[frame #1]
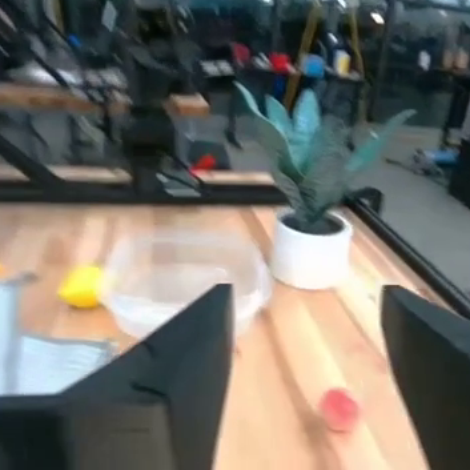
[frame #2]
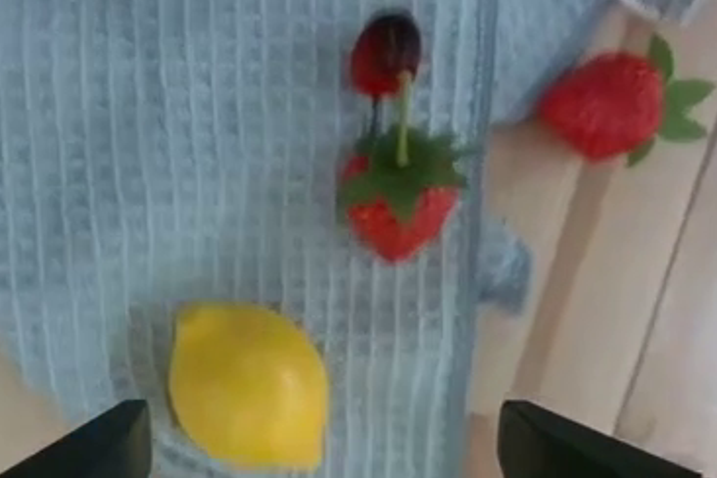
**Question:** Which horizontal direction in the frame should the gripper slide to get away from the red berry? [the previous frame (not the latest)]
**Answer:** Left.

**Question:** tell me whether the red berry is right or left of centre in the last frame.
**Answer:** Right.

